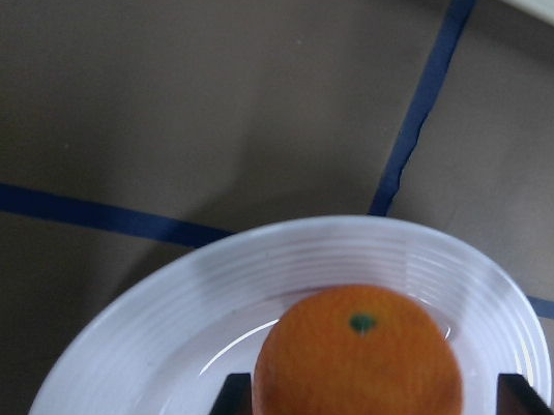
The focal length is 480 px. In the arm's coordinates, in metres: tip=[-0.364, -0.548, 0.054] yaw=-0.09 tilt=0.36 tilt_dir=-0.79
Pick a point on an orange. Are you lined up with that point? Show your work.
Orange: pixel (357, 384)
Going straight down, the gripper lands at: (371, 393)
Gap right in the picture ≈ -0.007 m
Gap up in the picture ≈ 0.010 m
Picture right, in the arm's axes = (cos(yaw), sin(yaw)) = (cos(-0.09), sin(-0.09)) = (0.996, -0.090)
Picture up, in the arm's axes = (-sin(yaw), cos(yaw)) = (0.090, 0.996)
Move = gap right · picture right + gap up · picture up = -0.007 · (0.996, -0.090) + 0.010 · (0.090, 0.996) = (-0.006, 0.011) m
New position = tip + move = (-0.364, -0.548) + (-0.006, 0.011) = (-0.370, -0.537) m
Length of the move = √((-0.006)² + 0.011²) = 0.013 m
Lined up (within 0.02 m)? 0.013 < 0.02, so yes
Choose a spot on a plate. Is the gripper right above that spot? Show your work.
Plate: pixel (139, 379)
Going straight down, the gripper lands at: (371, 393)
Gap right in the picture ≈ -0.075 m
Gap up in the picture ≈ -0.001 m
Picture right, in the arm's axes = (cos(yaw), sin(yaw)) = (cos(-0.09), sin(-0.09)) = (0.996, -0.090)
Picture up, in the arm's axes = (-sin(yaw), cos(yaw)) = (0.090, 0.996)
Move = gap right · picture right + gap up · picture up = -0.075 · (0.996, -0.090) + (-0.001) · (0.090, 0.996) = (-0.075, 0.006) m
New position = tip + move = (-0.364, -0.548) + (-0.075, 0.006) = (-0.439, -0.542) m
Length of the move = √((-0.075)² + 0.006²) = 0.075 m
Lined up (within 0.02 m)? 0.075 ≥ 0.02, so no
